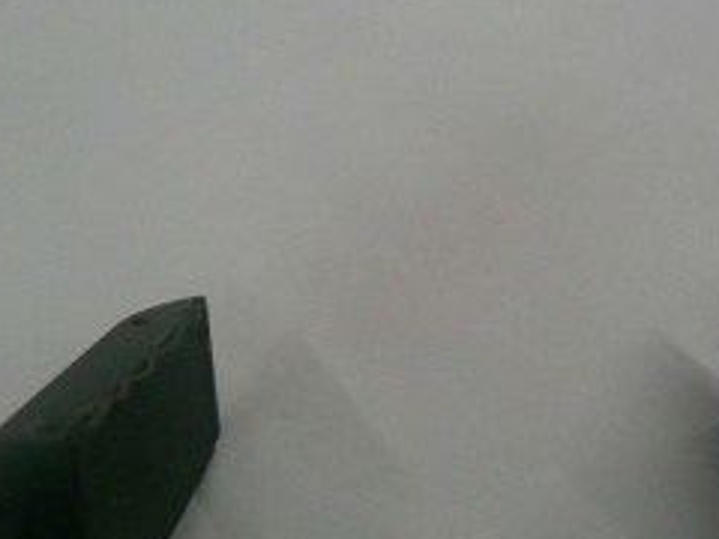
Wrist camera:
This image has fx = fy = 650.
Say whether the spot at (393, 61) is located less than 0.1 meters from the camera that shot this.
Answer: Nope.
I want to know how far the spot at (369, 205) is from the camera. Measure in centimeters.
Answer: 12.3 centimeters.
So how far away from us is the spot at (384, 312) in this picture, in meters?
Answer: 0.111 meters.
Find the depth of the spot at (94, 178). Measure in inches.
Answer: 5.2 inches.
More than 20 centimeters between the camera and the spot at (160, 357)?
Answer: Nope.
